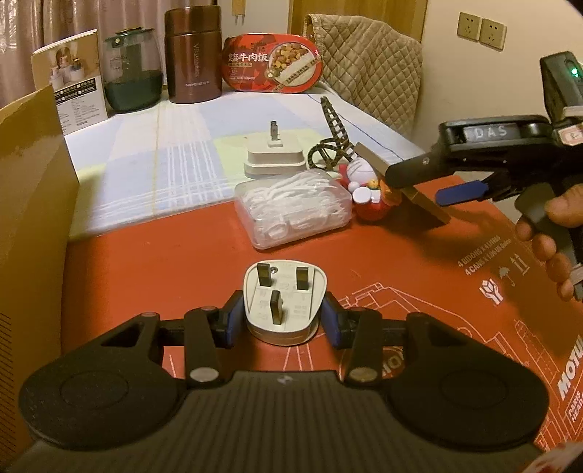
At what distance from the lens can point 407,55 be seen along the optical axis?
63.7 centimetres

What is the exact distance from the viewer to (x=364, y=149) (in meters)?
0.241

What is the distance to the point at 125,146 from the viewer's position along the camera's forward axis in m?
0.327

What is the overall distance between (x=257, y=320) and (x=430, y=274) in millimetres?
146

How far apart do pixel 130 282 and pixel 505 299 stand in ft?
1.015

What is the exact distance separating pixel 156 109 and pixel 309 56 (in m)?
0.322

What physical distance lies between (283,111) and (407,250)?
326 millimetres

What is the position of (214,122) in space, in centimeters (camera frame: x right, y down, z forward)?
(-10.8, -16.6, 38.7)

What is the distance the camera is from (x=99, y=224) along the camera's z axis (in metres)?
0.213

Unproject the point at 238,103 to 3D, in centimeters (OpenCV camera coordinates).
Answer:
(-8.5, -23.5, 45.8)

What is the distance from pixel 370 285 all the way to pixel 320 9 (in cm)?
69.1

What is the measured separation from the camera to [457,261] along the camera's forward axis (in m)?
0.207

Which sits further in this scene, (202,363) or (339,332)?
(339,332)

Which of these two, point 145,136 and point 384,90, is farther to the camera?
point 384,90

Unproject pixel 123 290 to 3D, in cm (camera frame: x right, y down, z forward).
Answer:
(-11.6, 4.3, 16.8)

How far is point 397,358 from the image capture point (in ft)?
0.468

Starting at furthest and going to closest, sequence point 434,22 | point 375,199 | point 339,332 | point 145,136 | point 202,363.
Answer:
point 434,22, point 145,136, point 375,199, point 339,332, point 202,363

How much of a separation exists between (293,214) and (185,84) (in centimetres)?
39.6

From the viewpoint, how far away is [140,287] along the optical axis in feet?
0.564

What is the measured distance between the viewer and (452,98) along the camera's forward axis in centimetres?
68.4

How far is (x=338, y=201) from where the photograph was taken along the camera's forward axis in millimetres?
221

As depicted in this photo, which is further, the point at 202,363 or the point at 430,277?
the point at 430,277

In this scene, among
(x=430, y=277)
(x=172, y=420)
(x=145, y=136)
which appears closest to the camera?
(x=172, y=420)
